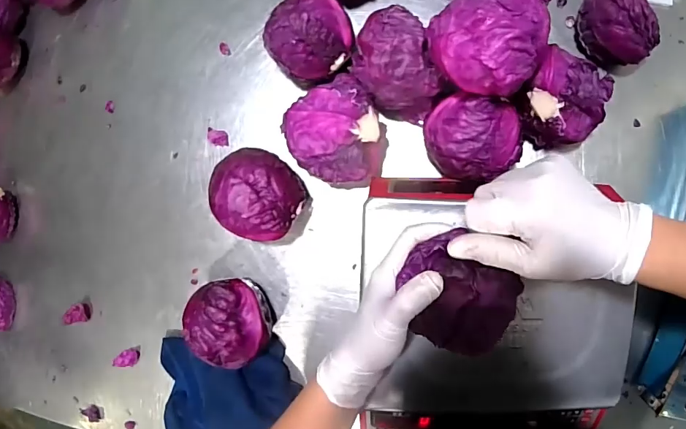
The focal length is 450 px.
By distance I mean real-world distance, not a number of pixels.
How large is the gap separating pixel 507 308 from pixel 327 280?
0.990 feet

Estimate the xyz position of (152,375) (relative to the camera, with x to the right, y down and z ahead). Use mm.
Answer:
(-280, 232, 584)

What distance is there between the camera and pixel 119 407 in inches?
23.70

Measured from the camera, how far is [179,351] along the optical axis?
574 mm

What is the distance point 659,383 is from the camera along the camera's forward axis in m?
0.46

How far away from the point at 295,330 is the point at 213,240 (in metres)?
0.16

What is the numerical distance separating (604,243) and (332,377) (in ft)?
0.74

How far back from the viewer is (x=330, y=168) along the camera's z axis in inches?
18.93

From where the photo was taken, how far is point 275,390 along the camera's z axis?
53.8 centimetres

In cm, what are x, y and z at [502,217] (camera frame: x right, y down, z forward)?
(9.8, 0.2, 26.7)

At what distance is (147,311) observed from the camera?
585mm

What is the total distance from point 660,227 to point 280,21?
0.41m

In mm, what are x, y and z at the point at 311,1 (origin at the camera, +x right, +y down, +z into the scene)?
(-36, -238, 460)

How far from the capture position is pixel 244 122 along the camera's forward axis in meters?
0.56

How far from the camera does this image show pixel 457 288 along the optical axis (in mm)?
294

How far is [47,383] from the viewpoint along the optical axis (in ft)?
2.09

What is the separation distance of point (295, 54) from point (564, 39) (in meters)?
0.35
